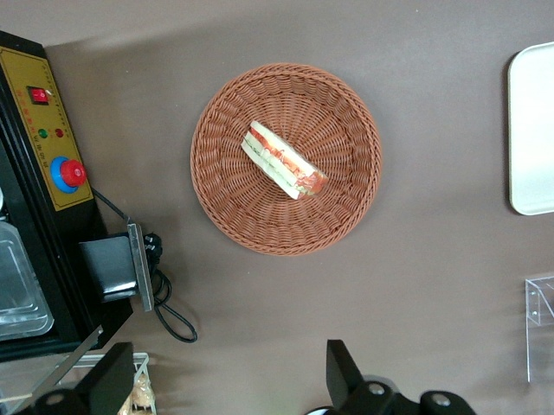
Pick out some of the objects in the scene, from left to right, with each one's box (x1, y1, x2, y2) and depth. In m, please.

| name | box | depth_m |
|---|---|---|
| clear plastic container | [0, 221, 54, 341] | 0.518 |
| black machine | [0, 32, 132, 361] | 0.495 |
| packaged bread | [132, 374, 155, 407] | 0.667 |
| round wicker basket | [191, 63, 382, 256] | 0.534 |
| wrapped sandwich | [242, 121, 328, 200] | 0.450 |
| white tray | [508, 42, 554, 215] | 0.514 |

